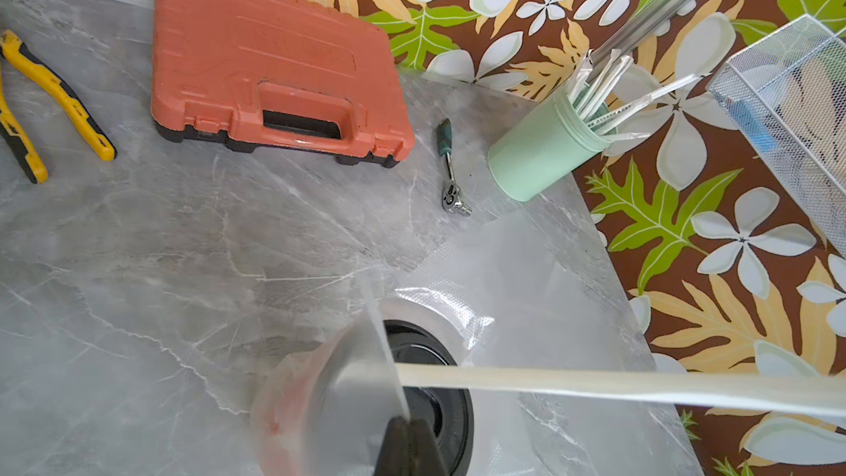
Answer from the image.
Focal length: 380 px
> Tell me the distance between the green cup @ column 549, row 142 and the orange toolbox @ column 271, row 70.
Approx. 37 centimetres.
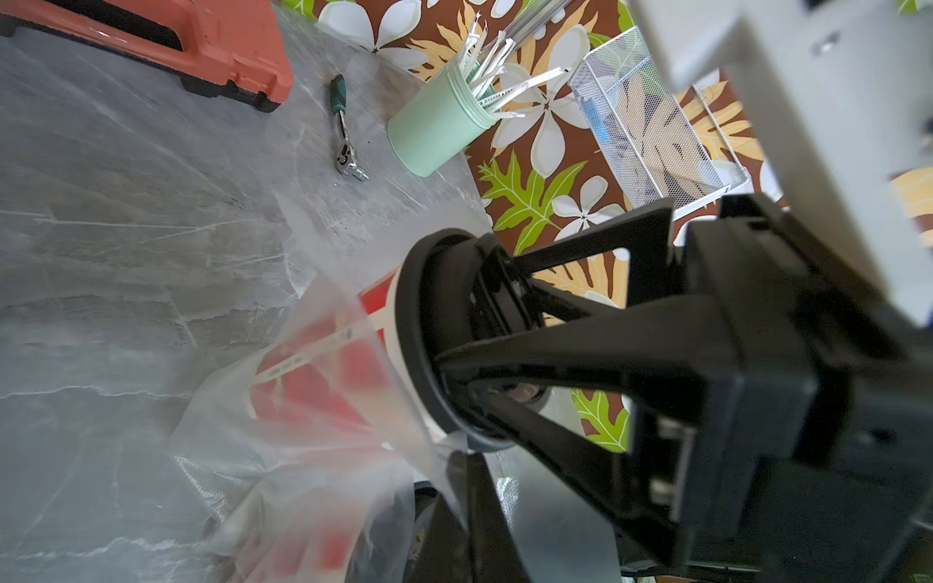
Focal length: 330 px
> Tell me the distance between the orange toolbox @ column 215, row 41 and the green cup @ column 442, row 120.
Approx. 27 centimetres.
